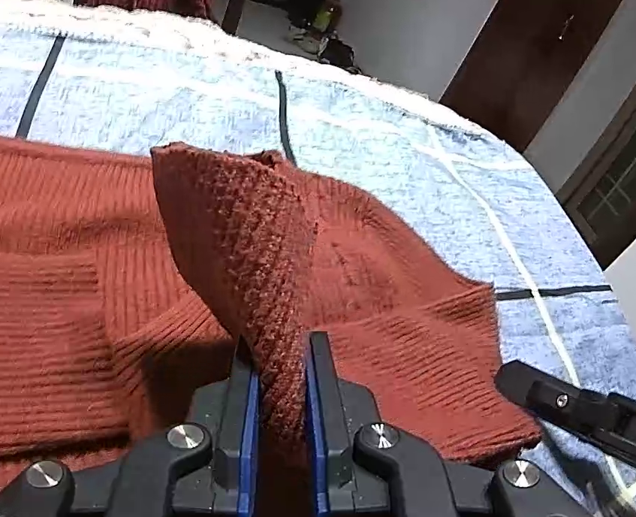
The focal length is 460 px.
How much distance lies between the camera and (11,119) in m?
0.188

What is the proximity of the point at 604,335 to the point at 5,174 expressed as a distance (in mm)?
379

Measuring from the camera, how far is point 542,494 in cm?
6.6

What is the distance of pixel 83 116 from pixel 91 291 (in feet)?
0.377

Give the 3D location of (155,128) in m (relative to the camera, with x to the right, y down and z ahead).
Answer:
(-0.088, -0.070, 0.232)

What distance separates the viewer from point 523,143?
102.58 inches

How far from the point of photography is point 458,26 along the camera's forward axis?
1938mm

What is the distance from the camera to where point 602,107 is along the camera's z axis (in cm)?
215.6

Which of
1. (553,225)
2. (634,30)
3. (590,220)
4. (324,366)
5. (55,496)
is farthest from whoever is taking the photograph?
(590,220)

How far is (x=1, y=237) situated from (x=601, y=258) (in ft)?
1.847

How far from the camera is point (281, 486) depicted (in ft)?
0.413

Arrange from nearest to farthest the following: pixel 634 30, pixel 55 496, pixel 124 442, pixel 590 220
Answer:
1. pixel 55 496
2. pixel 124 442
3. pixel 634 30
4. pixel 590 220

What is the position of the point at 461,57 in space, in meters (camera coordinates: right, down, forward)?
(0.699, -0.935, 1.967)

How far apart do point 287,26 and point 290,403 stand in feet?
9.389

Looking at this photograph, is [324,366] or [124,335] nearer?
[324,366]

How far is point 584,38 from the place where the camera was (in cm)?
206.6

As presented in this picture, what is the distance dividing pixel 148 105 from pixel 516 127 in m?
2.653

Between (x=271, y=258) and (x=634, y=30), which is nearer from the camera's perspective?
(x=271, y=258)

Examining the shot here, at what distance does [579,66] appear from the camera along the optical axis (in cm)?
222.2

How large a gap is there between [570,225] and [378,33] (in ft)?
7.643

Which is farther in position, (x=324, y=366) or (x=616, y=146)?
(x=616, y=146)

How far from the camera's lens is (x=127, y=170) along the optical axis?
20.1cm

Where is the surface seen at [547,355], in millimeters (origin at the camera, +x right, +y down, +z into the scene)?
(141, 60, 253)
